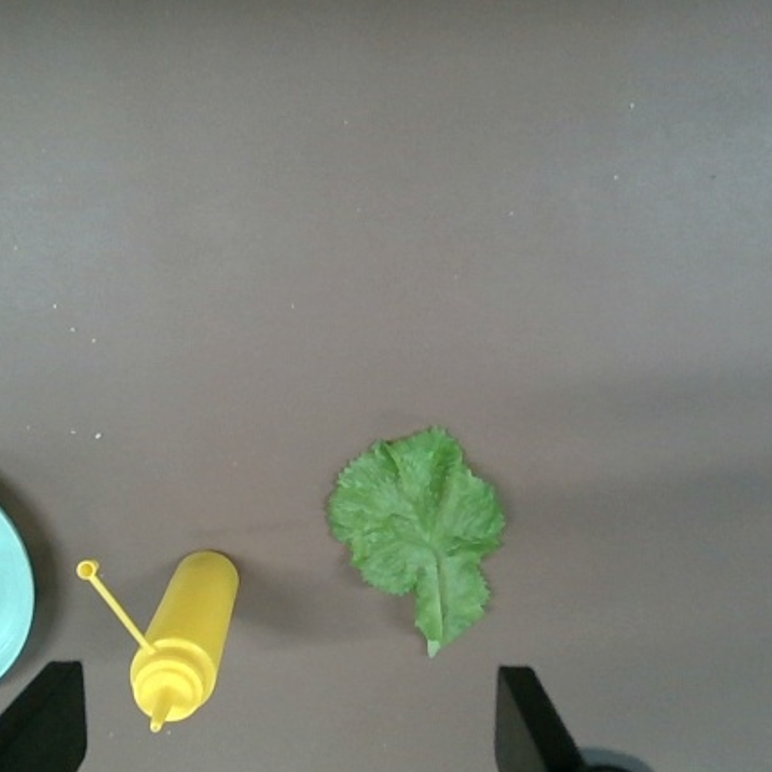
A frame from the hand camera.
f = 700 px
Q: Give me the width of the leaf at (417, 519), please.
A: 11.2 cm.
Q: Estimate how far from the lens the leaf at (417, 519) is.
A: 50.4 cm.
